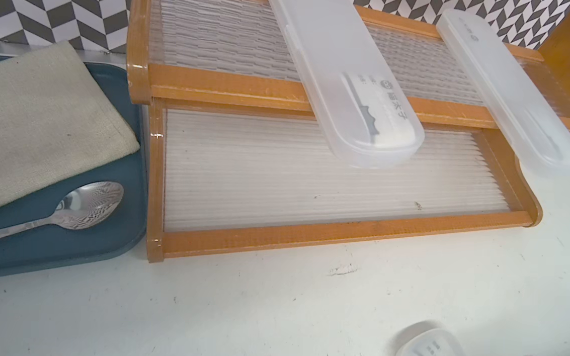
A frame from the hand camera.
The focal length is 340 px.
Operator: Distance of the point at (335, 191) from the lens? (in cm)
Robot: approximately 39.8 cm
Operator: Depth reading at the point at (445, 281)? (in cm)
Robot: approximately 37.6 cm
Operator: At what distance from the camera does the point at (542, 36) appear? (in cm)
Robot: approximately 58.9 cm
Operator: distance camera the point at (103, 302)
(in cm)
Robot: approximately 30.1 cm
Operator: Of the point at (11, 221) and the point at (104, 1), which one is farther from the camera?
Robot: the point at (104, 1)
